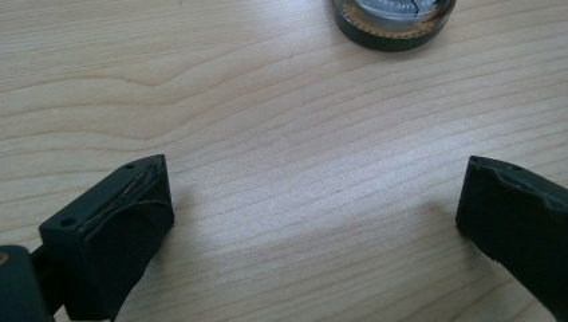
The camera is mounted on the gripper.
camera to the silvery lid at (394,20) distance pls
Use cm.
11.6 cm
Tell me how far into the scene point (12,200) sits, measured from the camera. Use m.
0.099 m
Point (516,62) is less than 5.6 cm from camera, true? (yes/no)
no
